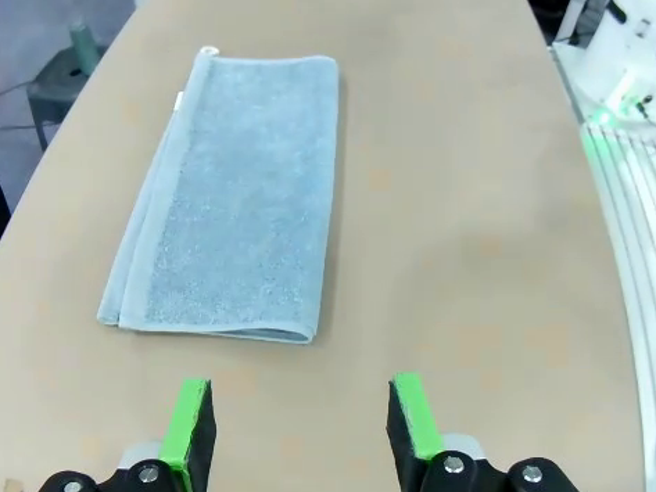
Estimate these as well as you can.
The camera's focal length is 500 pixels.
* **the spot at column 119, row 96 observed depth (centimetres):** 53.6
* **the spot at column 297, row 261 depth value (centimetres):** 41.8
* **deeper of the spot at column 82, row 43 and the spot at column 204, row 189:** spot at column 82, row 43
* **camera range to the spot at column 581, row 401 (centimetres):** 36.4
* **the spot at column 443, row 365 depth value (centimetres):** 37.8
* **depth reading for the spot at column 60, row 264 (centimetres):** 40.8
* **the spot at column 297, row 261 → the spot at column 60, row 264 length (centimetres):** 21.5
